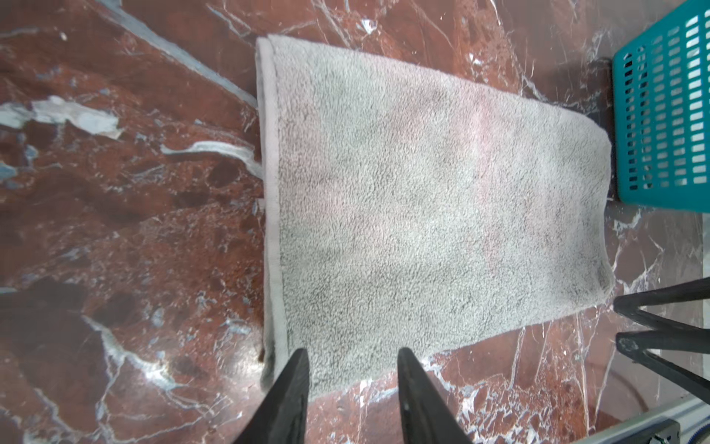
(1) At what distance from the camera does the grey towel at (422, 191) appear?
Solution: About 18.0 cm.
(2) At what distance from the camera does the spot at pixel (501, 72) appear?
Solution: About 25.0 cm.
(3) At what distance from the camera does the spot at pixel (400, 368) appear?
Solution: About 8.6 cm.
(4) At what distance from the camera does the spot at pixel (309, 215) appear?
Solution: About 14.9 cm.
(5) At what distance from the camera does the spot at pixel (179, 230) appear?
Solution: About 13.8 cm.
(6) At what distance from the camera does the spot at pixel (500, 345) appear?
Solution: About 23.8 cm.
